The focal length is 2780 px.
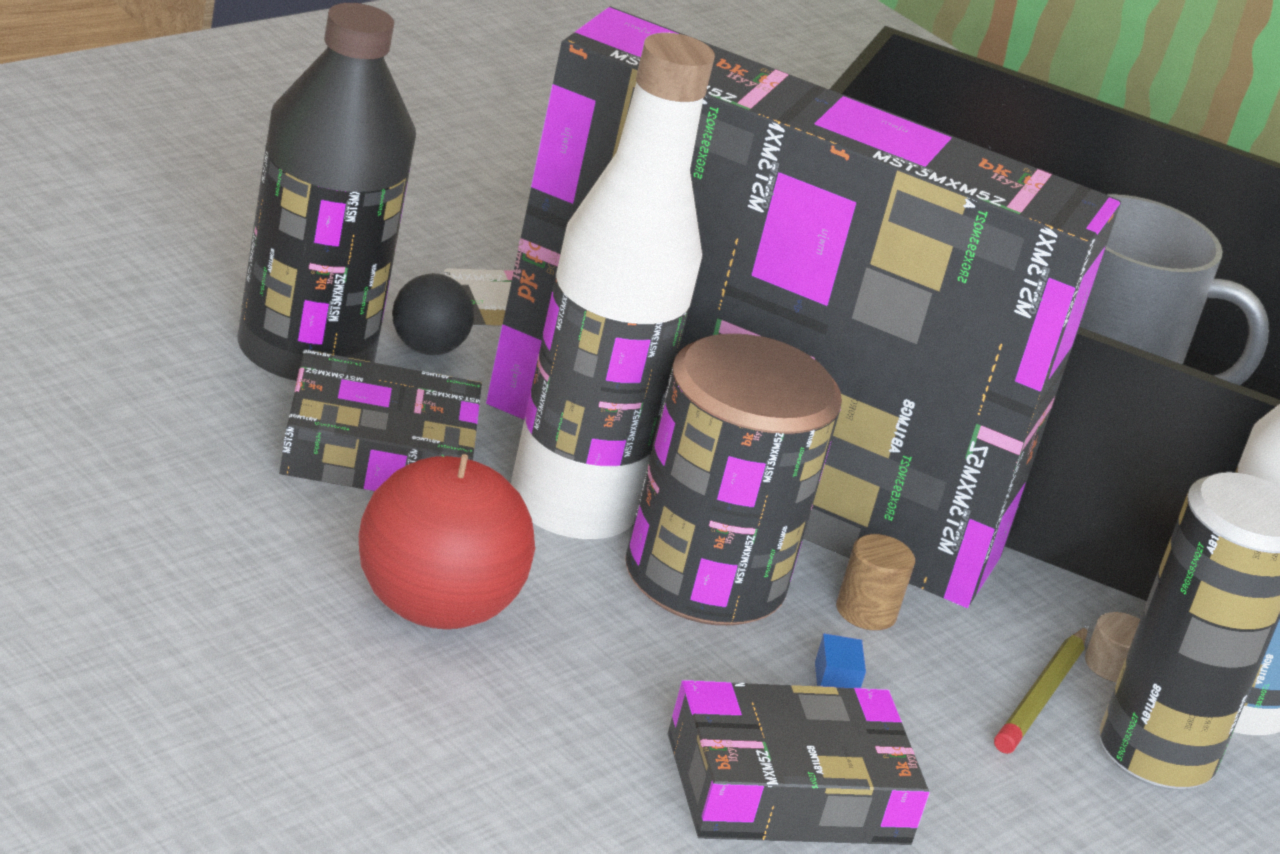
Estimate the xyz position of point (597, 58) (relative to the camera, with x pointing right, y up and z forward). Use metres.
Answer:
(-0.019, 0.162, 1.224)

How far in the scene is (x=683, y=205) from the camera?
1.18 metres

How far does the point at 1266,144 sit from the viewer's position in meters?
1.72

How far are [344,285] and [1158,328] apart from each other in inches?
16.21

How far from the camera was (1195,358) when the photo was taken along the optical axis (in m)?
1.51

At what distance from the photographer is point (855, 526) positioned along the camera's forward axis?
127.4cm

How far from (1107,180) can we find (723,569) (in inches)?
16.27

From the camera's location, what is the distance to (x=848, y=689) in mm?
1149

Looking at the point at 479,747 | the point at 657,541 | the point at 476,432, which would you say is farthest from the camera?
the point at 476,432

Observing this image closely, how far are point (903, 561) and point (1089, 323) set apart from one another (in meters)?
0.23

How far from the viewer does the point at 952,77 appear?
149.8 cm

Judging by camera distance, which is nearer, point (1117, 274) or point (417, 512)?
point (417, 512)

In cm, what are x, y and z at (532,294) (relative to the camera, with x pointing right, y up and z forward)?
(-5.0, 6.2, 129.2)

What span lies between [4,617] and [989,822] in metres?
0.41

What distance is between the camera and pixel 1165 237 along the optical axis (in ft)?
4.74

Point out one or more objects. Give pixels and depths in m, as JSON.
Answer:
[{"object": "box", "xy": [374, 420], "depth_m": 1.249}, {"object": "block", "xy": [840, 662], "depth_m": 1.187}]

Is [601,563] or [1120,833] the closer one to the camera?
[1120,833]

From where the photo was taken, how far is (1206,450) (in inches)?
49.58
